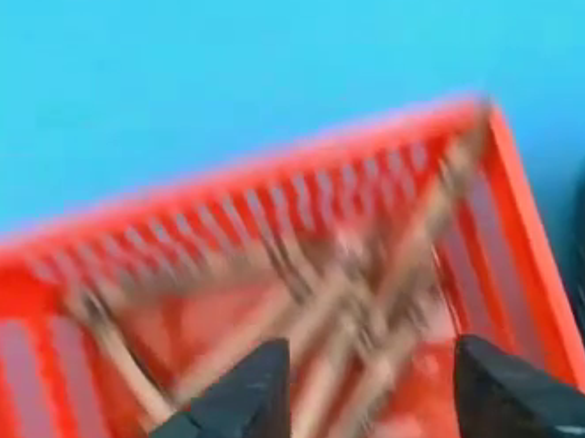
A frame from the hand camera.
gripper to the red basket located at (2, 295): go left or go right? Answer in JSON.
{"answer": "left"}
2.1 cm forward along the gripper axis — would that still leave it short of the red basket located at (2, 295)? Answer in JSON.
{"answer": true}
